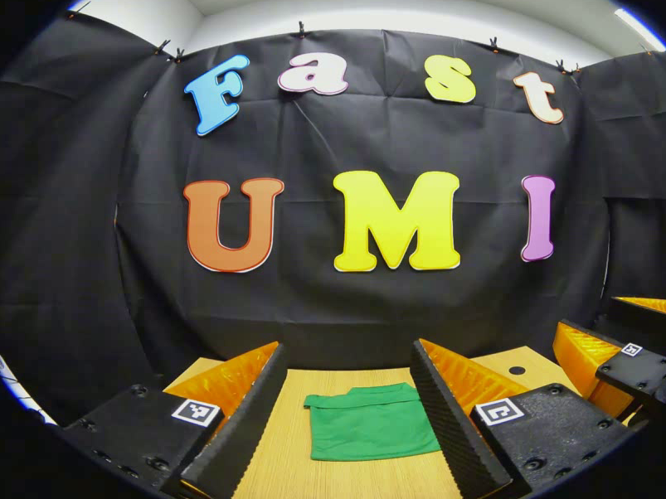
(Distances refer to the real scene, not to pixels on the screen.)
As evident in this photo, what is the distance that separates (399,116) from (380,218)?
358 millimetres

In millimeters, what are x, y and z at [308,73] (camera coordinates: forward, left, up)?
(668, 94, 636)

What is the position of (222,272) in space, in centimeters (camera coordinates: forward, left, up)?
(69.6, 31.0, -7.5)

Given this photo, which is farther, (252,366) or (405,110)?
(405,110)

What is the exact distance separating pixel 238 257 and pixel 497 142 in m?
0.861

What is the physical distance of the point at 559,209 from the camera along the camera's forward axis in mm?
609

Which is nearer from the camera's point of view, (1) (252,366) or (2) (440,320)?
(1) (252,366)

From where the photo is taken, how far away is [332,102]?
66.8 cm

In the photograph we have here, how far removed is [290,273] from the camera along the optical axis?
27.27 inches

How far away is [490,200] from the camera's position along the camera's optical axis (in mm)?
640

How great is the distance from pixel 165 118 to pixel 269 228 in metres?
0.610

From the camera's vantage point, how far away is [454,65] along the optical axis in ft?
2.121

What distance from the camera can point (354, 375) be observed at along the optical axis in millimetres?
666

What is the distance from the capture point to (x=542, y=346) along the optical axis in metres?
0.658

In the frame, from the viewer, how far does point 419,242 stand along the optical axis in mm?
670

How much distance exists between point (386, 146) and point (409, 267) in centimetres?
38.5

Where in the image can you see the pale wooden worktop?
(340, 491)

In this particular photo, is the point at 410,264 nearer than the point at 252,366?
No
